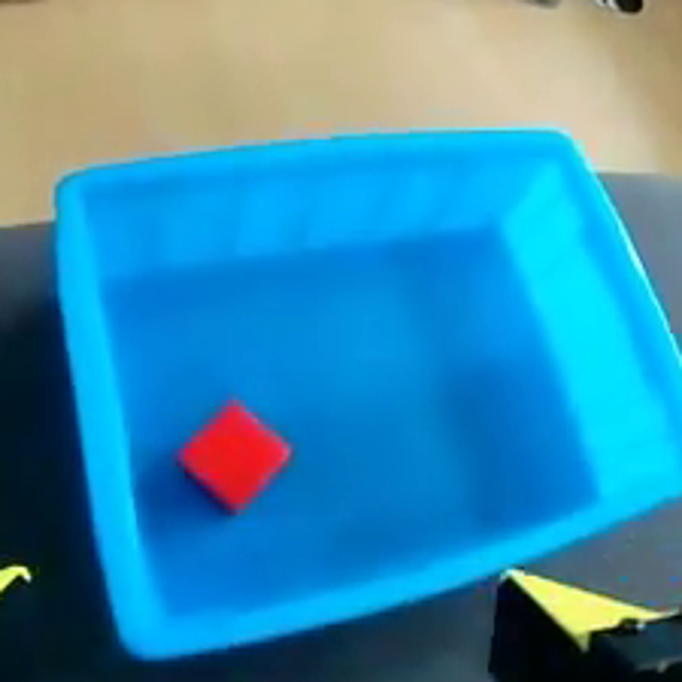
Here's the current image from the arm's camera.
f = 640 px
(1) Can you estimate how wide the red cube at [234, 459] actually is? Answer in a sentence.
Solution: That'd be about 1.2 inches.
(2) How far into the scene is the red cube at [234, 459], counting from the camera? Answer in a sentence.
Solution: The camera is 8.8 inches from the red cube at [234, 459].
